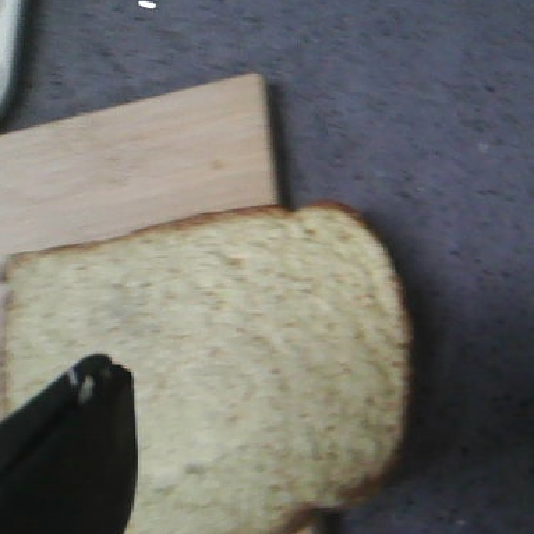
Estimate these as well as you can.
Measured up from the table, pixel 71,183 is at 0.7 inches.
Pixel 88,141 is 0.7 inches above the table.
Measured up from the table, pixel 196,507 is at 1.1 inches.
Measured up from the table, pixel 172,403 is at 1.1 inches.
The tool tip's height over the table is 5.4 inches.
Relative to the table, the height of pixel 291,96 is 0.0 inches.
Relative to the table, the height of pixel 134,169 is 0.7 inches.
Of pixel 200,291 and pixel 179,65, pixel 200,291 is higher.
